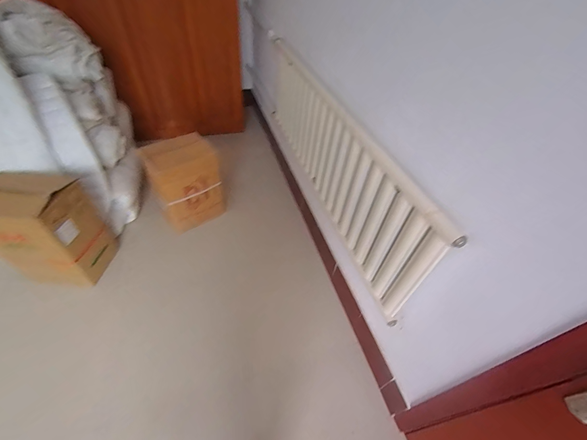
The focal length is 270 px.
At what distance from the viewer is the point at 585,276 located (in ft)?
2.566

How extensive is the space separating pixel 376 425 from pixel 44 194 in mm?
1849

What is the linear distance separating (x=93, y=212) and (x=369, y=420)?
1.775m

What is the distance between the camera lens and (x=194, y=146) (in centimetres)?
164.2

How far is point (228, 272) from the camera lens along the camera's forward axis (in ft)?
6.721

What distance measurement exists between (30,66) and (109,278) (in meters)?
1.221

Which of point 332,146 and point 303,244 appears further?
point 303,244

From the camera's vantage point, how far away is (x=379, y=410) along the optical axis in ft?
4.199

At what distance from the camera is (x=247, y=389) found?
1448 mm

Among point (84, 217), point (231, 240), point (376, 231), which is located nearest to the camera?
point (376, 231)

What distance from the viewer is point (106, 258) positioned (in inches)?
65.36

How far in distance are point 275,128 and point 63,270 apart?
1780 mm

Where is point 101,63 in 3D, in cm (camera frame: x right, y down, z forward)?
(-127.0, -103.3, 181.8)

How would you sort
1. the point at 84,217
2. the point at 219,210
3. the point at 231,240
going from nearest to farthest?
the point at 84,217
the point at 219,210
the point at 231,240

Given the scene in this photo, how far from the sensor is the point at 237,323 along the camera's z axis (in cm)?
173.1

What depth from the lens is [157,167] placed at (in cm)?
160.6

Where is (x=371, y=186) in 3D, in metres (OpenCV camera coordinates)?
(0.305, -0.131, 1.081)

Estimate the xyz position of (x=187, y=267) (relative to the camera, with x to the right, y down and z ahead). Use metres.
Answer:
(-0.777, 0.346, 2.010)

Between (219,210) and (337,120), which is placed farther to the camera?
(219,210)

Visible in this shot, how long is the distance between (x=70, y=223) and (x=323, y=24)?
2136mm

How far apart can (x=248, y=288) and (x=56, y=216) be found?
114.2 centimetres

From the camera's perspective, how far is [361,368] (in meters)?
1.402

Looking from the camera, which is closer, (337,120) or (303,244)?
(337,120)
